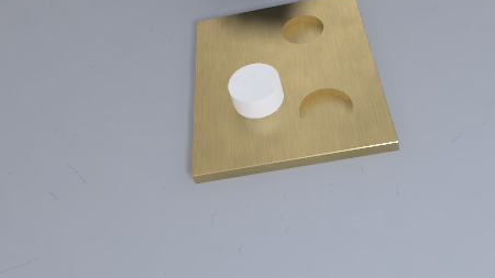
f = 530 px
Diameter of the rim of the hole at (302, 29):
4 cm
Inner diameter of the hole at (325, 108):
4 cm
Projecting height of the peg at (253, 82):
2 cm
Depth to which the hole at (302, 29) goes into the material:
1 cm
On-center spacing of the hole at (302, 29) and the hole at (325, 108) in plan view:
10 cm
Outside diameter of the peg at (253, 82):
4 cm
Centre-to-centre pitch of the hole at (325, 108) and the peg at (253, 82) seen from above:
6 cm
